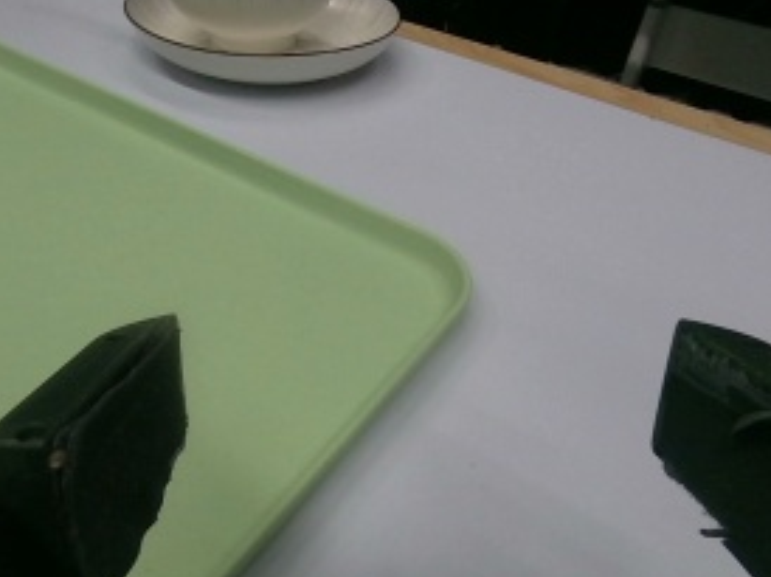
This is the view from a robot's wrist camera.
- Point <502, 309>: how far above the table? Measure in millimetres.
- approximately 0 mm
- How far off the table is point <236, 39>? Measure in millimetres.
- approximately 22 mm
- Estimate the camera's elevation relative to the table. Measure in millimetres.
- approximately 165 mm
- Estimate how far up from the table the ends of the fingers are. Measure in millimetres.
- approximately 83 mm
